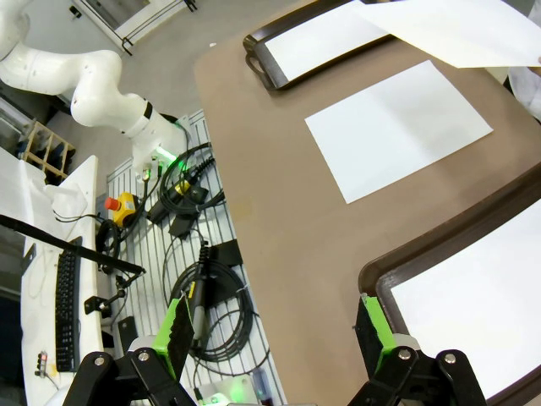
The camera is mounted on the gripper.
Distance between the surface at <462, 189> and the surface at <356, 215> please
Roughly is fine. Reply in plain English. Straight line: 7 in.
So which is further, the surface at <462, 189> or the surface at <161, 240>? Reply in plain English. The surface at <161, 240> is farther.
From the camera, how far is the surface at <356, 215>? Roughly is fine. Reply in plain English. Roughly 19 in.
Tell me the distance from the camera to the surface at <286, 326>. Roughly is fine. Reply in plain English. I'd estimate 18 in.
depth check: the surface at <272, 16> vs the surface at <325, 306>, which is farther
Reply in plain English. The surface at <272, 16> lies farther out.
